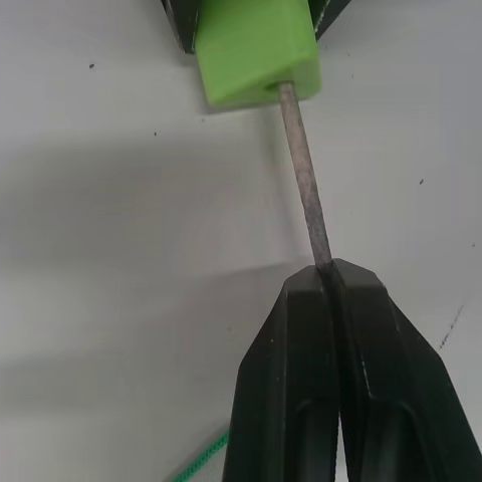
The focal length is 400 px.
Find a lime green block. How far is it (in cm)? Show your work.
Pixel: (253, 44)
Endpoints: (197, 56), (316, 44)
Size in pixels = sqrt((316 - 197)^2 + (56 - 44)^2) = 120 px
Physical size ≈ 2.8 cm
Depth = focal length * physical size / size in pixels = 400 * 2.8 / 120 = 9.3 cm
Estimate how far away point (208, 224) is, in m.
0.108
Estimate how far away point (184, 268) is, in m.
0.106
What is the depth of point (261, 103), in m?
0.106
